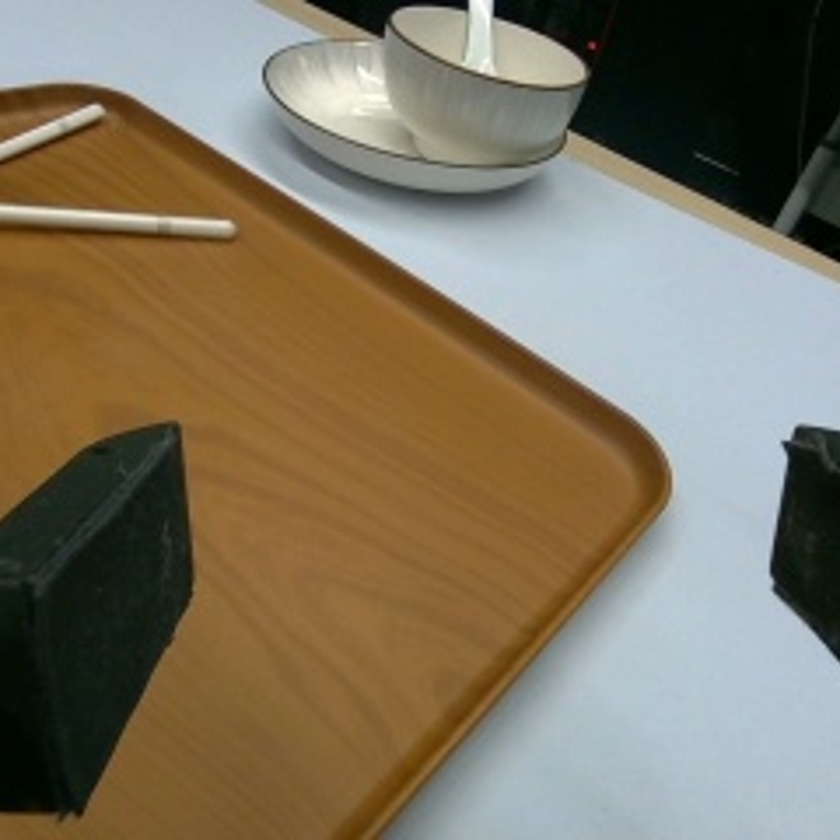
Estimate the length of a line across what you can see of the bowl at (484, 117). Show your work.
Actual span: about 10.2 cm
Edge pixels: (386, 85), (582, 85)
Apparent span = 582 - 386 = 196 px
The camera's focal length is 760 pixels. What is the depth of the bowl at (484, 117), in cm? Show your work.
Depth = focal length * actual span / apparent span = 760 * 10.2 / 196 = 39.6 cm
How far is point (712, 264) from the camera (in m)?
0.425
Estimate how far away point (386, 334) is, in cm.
31.0
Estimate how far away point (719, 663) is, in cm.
22.6
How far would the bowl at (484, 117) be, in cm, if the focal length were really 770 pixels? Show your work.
Depth = focal length * actual span / apparent span = 770 * 10.2 / 196 = 40.1 cm
